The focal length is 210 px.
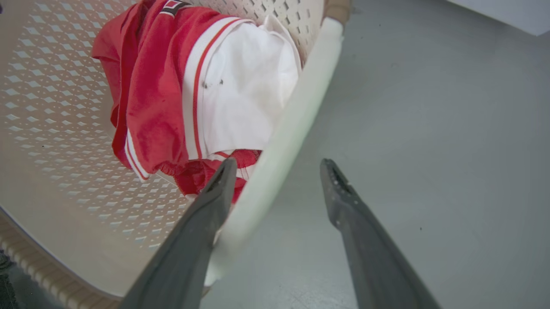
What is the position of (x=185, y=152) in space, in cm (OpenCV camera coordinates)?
(-8.0, 0.1, 19.5)

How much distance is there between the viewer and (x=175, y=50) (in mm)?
195

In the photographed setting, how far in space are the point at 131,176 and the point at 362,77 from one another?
29.9 centimetres

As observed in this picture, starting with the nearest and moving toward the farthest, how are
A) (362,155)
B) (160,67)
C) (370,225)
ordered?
1. (370,225)
2. (160,67)
3. (362,155)

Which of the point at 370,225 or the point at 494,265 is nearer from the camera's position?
the point at 370,225

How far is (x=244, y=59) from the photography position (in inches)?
7.63

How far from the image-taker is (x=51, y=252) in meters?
0.12

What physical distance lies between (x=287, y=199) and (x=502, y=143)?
9.85 inches

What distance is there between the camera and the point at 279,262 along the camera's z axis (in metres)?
0.25

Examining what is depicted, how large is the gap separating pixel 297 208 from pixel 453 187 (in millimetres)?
176

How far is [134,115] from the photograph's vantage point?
0.574 ft

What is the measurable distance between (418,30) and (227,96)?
0.24 metres

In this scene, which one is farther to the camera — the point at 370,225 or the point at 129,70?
the point at 129,70

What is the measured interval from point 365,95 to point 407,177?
4.19 inches

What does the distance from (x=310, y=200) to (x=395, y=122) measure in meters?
0.13

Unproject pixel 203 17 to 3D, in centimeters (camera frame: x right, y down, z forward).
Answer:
(-6.8, -13.0, 20.2)

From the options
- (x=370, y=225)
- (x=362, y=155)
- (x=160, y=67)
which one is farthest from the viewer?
(x=362, y=155)

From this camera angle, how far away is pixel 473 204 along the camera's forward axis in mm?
225

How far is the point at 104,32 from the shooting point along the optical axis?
244 mm

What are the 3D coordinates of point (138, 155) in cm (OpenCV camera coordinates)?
(-10.9, 0.3, 17.0)

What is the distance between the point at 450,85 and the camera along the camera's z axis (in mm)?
237

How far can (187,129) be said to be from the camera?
19.3cm
